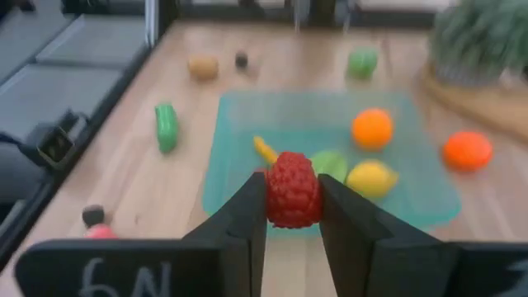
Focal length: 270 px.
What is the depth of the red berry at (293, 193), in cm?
10.3
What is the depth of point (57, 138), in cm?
35.2
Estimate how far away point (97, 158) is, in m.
0.383
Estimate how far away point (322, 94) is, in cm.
37.1
